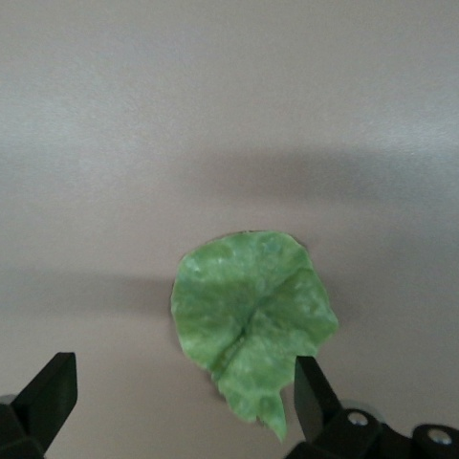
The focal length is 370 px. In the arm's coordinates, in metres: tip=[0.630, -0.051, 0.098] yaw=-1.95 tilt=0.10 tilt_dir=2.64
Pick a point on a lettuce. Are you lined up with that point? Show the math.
Lettuce: pixel (250, 305)
Where the gripper would land: (196, 296)
Offset right in the image ≈ 0.038 m
Offset up in the image ≈ -0.008 m
Image right, in the arm's axes = (cos(yaw), sin(yaw)) = (cos(-1.95), sin(-1.95)) = (-0.370, -0.929)
Image up, in the arm's axes = (-sin(yaw), cos(yaw)) = (0.929, -0.370)
Move = offset right × image right + offset up × image up = 0.038 × (-0.370, -0.929) + (-0.008) × (0.929, -0.370) = (-0.021, -0.032) m
Goal = tip + move = (0.630, -0.051) + (-0.021, -0.032) = (0.609, -0.083) m
Length of the move = √((-0.021)² + (-0.032)²) = 0.038 m
Lined up (within 0.02 m)? 0.038 ≥ 0.02, so no
